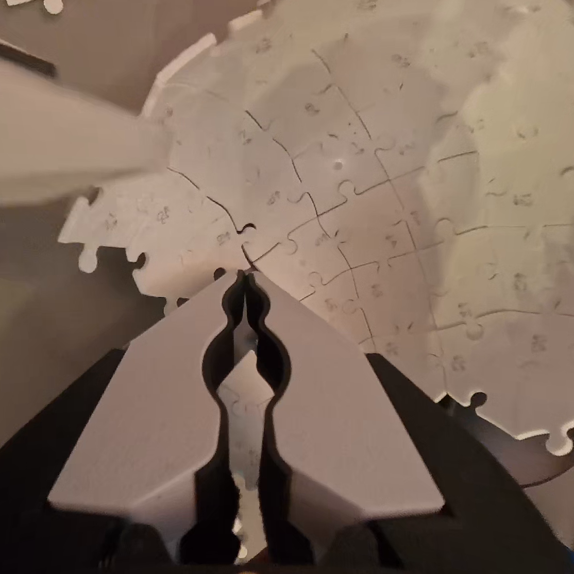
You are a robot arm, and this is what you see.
1. The half-built puzzle ball located at (447, 206) closer than 20 cm to the lens? True or false?
True
2. Determine whether the surface at (337, 35) is positioned at a distance of less than 14 cm from the camera. True or false?
True
3. Can you tell how much farther the camera is from the surface at (468, 167) than from the surface at (180, 428)?
5.7 cm
4. The half-built puzzle ball located at (447, 206) to the surface at (337, 471), how far?
9.9 cm
